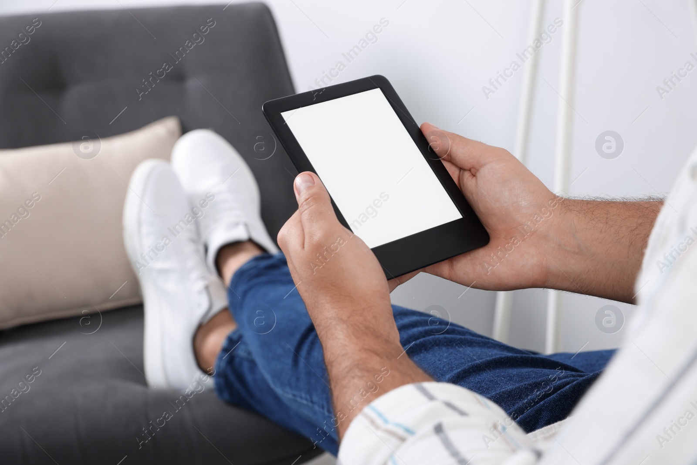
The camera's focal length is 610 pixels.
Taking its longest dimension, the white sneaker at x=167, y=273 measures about 10 inches.
